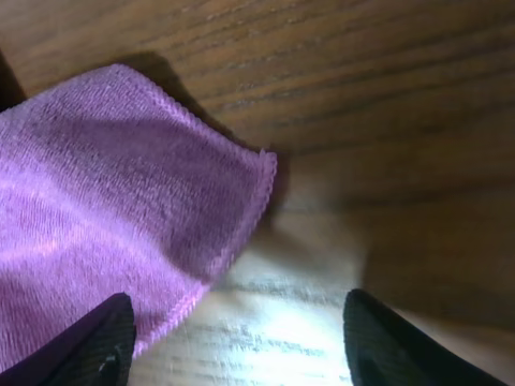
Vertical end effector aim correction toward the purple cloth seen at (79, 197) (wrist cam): Up.
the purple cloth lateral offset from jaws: Left by 4.9 centimeters.
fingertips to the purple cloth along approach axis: 2.8 centimeters.
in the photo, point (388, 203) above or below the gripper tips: Above.
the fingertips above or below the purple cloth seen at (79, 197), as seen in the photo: Below.
